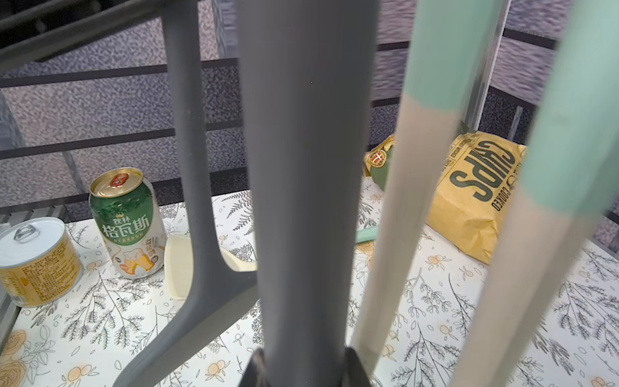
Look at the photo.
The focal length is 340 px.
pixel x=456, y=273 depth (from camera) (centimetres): 43
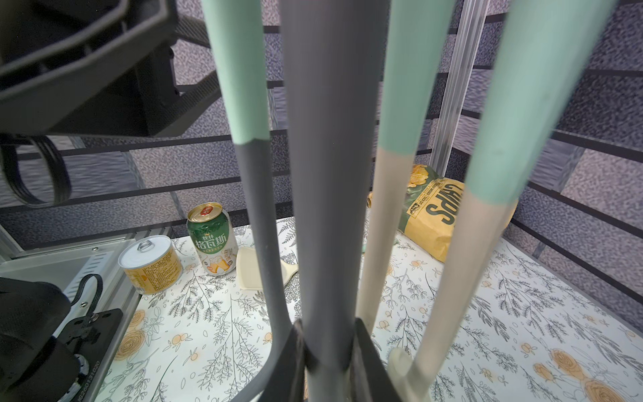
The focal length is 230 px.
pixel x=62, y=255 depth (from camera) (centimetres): 47
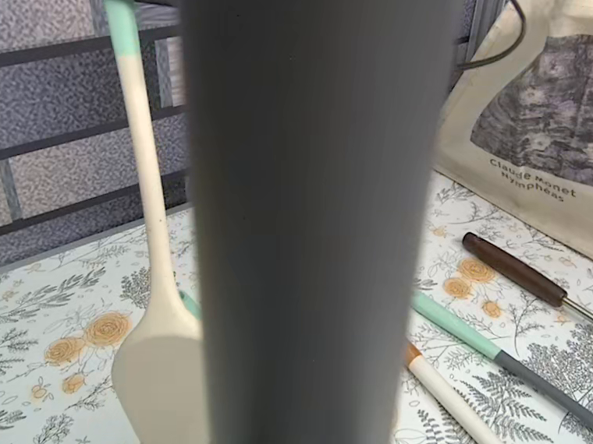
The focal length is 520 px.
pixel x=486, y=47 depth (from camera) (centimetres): 63
